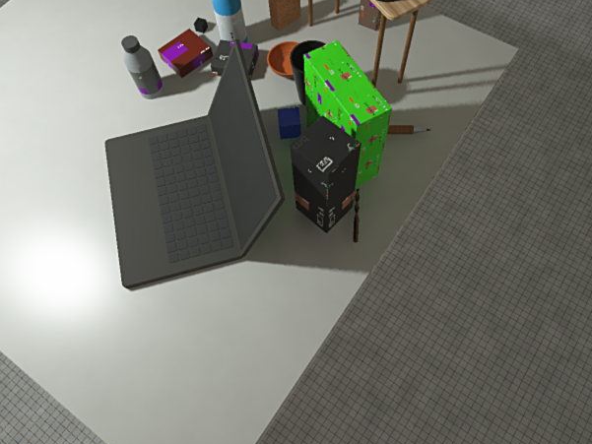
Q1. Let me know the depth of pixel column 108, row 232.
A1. Looks like 86.0cm.

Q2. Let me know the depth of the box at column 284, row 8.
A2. Looks like 100.0cm.

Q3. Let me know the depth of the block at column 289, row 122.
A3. Looks like 89.1cm.

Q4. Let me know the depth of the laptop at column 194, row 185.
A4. Looks like 87.7cm.

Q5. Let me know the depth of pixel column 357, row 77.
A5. Looks like 73.1cm.

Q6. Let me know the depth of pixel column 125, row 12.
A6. Looks like 108.4cm.

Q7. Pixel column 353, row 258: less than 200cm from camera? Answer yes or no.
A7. Yes.

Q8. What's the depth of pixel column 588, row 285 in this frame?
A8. Maybe 166.9cm.

